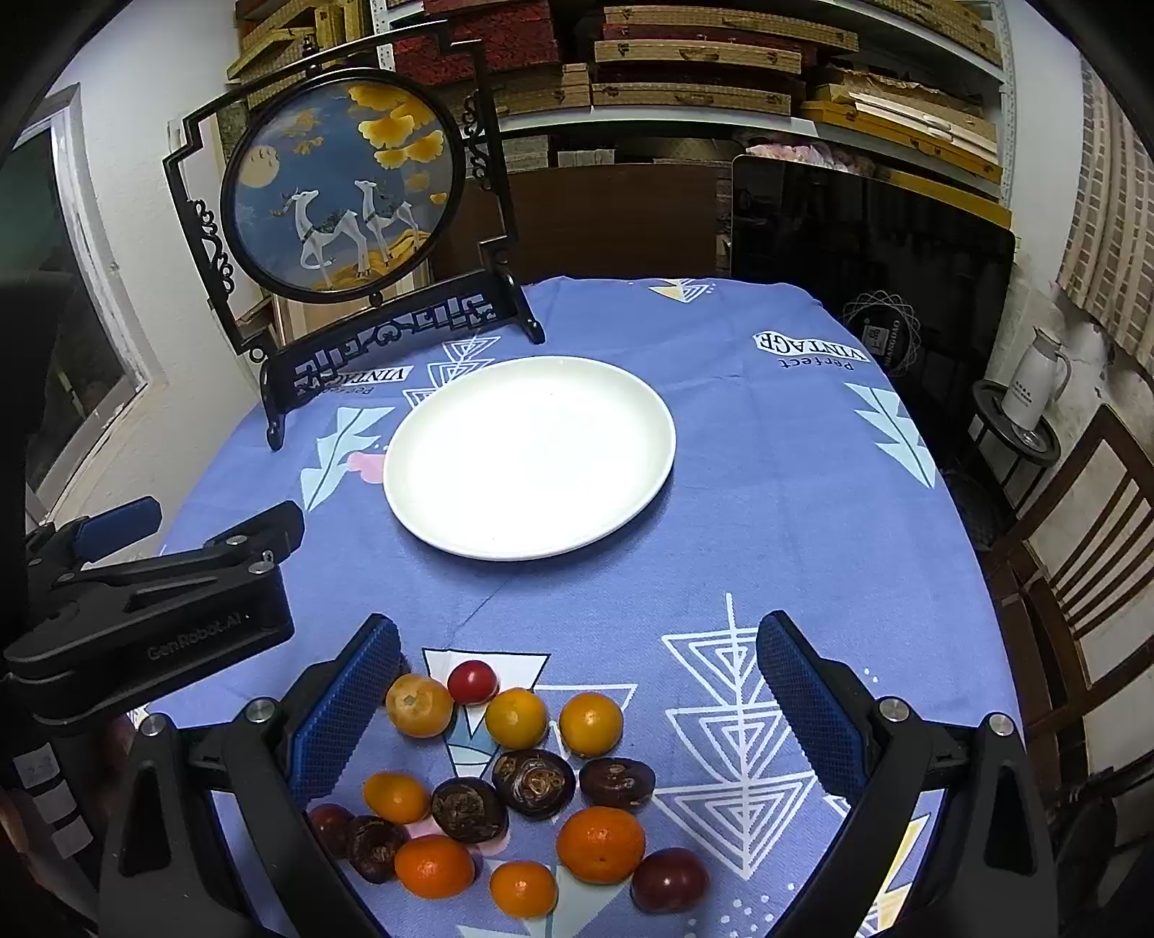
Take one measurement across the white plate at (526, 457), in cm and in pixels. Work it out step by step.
Real span ≈ 25.1 cm
Edge pixels: (383, 479), (674, 437)
Apparent span = √((674 - 383)² + (479 - 437)²) = 294 px
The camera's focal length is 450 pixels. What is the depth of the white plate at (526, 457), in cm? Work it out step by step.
Depth = focal length × real span / apparent span = 450 × 25.1 / 294 = 38.4 cm
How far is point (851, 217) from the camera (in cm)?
85.8
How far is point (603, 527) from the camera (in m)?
0.329
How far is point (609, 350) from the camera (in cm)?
52.3
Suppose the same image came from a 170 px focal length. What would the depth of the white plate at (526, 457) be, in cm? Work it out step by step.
Depth = focal length × real span / apparent span = 170 × 25.1 / 294 = 14.5 cm
